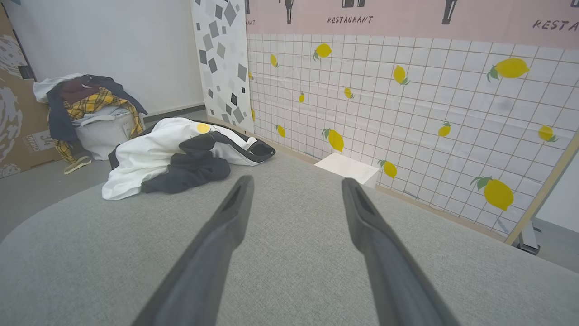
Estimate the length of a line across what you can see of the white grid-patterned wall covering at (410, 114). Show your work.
Real size ≈ 52.8 cm
Edge pixels: (404, 194), (416, 38)
Size in pixels = √((416 - 404)² + (194 - 38)²) = 156 px
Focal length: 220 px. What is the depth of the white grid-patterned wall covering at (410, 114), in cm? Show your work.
Distance = focal length · real size / size in pixels = 220 · 52.8 / 156 = 74.5 cm
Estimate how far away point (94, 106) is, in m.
1.092
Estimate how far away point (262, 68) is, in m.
1.105
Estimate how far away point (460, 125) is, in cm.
64.7
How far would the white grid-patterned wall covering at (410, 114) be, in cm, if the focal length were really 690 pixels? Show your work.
Distance = focal length · real size / size in pixels = 690 · 52.8 / 156 = 233.5 cm
